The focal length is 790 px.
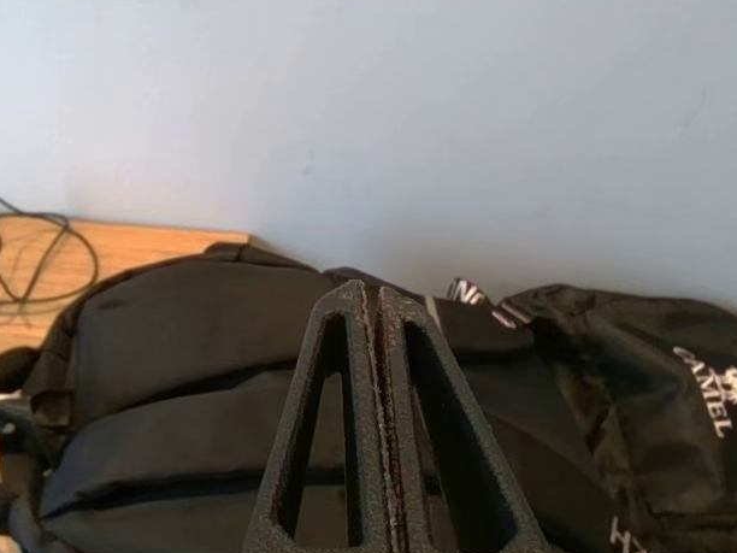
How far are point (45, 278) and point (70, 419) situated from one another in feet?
0.882

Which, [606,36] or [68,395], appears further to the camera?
[606,36]

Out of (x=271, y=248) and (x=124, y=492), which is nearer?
(x=124, y=492)

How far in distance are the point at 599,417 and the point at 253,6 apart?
484 mm

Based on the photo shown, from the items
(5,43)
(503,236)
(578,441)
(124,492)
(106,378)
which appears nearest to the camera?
(124,492)

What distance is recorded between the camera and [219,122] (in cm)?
74.3

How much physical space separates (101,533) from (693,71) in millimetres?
582

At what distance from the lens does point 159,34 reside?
689 millimetres

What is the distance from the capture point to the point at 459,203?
0.783 m

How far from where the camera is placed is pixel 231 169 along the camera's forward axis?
0.776 meters

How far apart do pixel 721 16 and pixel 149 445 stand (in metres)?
0.544

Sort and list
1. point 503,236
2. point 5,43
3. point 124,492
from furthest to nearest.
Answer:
1. point 503,236
2. point 5,43
3. point 124,492

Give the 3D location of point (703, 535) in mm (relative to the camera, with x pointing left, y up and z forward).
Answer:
(-285, -222, 675)

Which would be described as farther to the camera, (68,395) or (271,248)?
(271,248)

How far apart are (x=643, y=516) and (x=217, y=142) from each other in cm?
51.7

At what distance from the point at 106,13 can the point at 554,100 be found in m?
0.396

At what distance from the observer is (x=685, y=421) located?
0.710 metres

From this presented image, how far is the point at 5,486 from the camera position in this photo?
0.498 metres

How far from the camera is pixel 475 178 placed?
30.03 inches

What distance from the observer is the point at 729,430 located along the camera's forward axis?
707 millimetres

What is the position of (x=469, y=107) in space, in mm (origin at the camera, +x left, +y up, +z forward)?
(-87, 148, 716)

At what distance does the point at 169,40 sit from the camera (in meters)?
0.692

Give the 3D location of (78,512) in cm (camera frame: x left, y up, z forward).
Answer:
(17.7, -14.4, 45.5)
